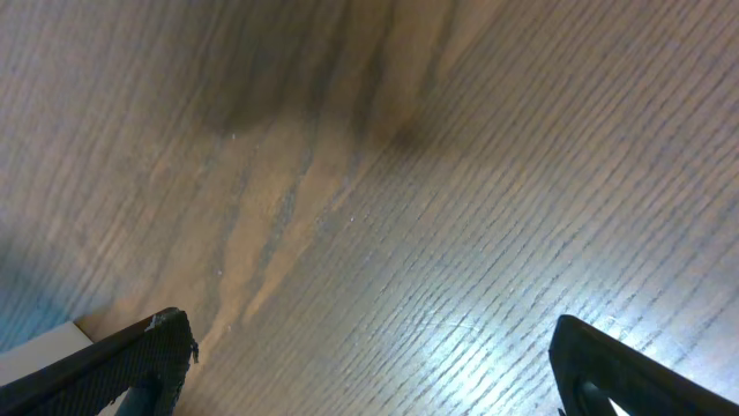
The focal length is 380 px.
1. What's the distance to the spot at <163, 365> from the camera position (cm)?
8.3 centimetres
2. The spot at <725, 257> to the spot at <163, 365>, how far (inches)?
8.1 inches
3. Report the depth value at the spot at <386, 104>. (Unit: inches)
6.5 inches
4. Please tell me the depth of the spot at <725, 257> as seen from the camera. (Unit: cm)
15.2 centimetres
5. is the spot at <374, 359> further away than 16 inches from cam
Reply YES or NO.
NO
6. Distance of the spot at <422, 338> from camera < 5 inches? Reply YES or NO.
NO
